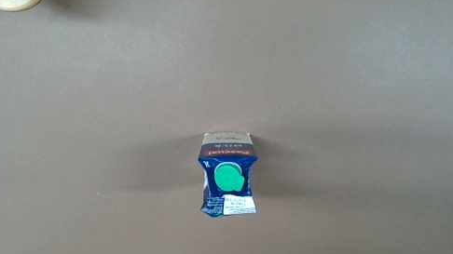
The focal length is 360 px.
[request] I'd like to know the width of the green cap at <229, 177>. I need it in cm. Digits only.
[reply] 3.3
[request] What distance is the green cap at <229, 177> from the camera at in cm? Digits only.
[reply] 41.9
